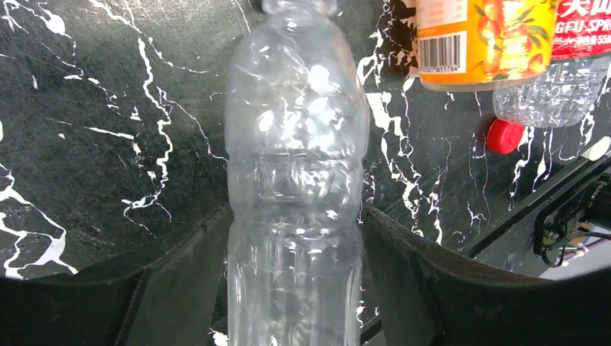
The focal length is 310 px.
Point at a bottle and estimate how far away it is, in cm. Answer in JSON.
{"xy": [295, 104], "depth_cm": 12.7}
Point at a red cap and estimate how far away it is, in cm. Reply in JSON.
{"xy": [506, 132], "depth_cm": 25.1}
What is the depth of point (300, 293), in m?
0.134
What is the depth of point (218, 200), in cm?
17.2
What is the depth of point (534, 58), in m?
0.146
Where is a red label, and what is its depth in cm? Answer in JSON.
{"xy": [582, 37], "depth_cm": 17.7}
